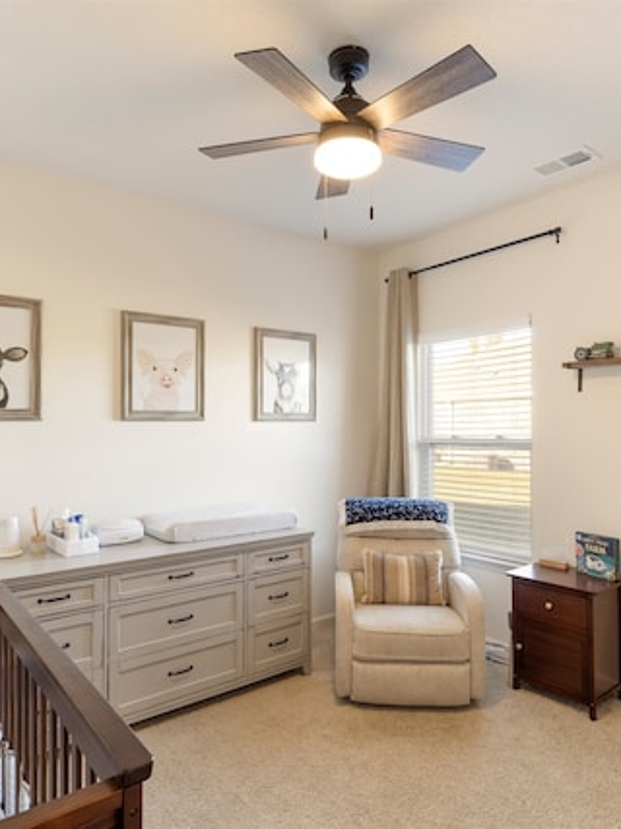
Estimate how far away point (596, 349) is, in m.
3.042
